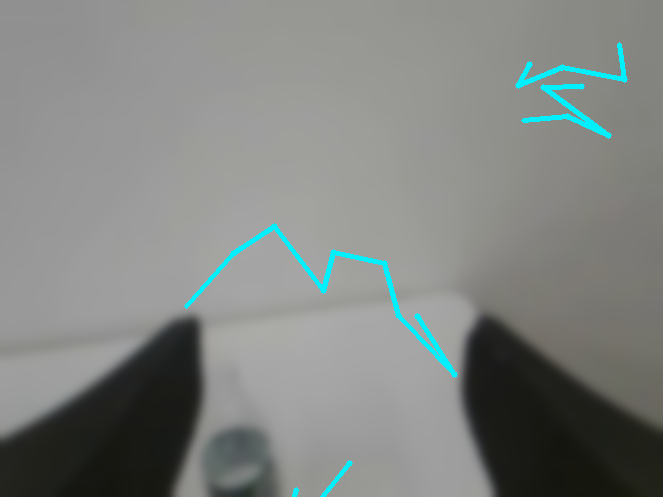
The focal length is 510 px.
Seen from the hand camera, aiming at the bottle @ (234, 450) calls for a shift down.
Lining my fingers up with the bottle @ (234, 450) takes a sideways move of 6.9 centimetres left.
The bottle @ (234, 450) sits 39.0 centimetres from the camera.
